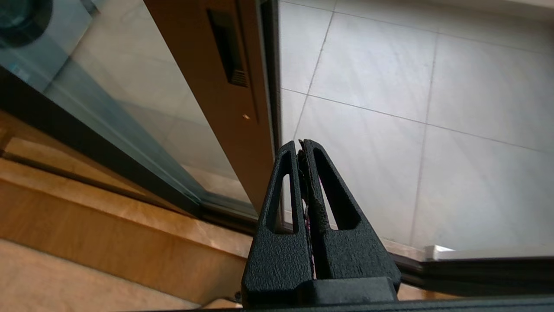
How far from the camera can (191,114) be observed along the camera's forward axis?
1.369 meters

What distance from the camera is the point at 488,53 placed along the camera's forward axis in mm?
1417

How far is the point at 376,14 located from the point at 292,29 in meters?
0.478

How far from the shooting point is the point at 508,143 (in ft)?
4.104

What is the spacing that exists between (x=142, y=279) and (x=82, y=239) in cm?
33.4

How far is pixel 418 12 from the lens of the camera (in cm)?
152.4

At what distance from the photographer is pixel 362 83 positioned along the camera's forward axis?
1398mm

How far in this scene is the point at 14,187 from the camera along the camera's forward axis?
128.6 cm

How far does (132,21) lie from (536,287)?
6.667 ft

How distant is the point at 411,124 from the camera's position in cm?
130.9

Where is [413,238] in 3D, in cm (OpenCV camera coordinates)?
(55.7, 32.3, 113.3)

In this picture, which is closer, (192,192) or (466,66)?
(192,192)

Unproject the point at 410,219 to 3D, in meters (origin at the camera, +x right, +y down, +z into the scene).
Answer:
(0.555, 0.248, 1.162)

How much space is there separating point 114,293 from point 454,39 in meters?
2.017

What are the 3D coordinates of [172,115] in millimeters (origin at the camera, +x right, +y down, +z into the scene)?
(-527, -220, 1384)

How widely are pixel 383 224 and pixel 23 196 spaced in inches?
64.07

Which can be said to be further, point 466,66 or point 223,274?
point 466,66

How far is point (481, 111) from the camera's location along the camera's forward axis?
1.313m

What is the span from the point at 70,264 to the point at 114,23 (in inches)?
51.24

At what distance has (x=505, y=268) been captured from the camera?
667 millimetres

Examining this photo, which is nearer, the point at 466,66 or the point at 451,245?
the point at 451,245
